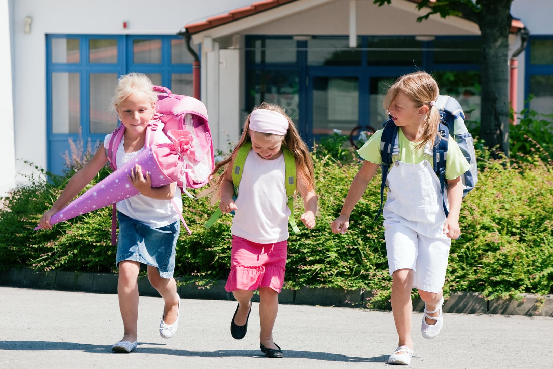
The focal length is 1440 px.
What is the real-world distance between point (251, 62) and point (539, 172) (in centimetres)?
1578

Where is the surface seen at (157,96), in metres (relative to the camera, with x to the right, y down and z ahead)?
(-0.76, -0.57, 9.26)

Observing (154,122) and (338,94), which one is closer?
(154,122)

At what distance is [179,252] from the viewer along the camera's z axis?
1318 centimetres

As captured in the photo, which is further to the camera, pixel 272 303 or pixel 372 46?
pixel 372 46

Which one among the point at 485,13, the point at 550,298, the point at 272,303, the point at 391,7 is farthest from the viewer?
the point at 391,7

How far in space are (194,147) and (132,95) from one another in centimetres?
53

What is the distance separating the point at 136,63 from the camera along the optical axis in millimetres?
30656

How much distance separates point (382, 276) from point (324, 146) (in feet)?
24.2

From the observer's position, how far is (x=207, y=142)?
30.0 ft

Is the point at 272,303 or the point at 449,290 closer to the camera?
the point at 272,303

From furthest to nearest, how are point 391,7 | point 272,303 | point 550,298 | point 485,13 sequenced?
point 391,7 → point 485,13 → point 550,298 → point 272,303

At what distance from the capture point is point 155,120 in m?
8.94

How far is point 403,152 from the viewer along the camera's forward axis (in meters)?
8.55

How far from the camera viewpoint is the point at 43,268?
537 inches

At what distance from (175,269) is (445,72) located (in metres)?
17.3

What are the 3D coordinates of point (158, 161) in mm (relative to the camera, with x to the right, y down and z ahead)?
(-682, -130, 8320)

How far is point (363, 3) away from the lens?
28453 mm

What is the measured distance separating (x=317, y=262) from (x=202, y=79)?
1683 centimetres

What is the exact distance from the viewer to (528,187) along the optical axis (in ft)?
46.0

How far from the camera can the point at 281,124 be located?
28.2 ft

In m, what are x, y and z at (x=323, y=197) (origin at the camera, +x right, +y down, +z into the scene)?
(0.44, 0.13, 13.73)

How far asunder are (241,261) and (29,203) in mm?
6762
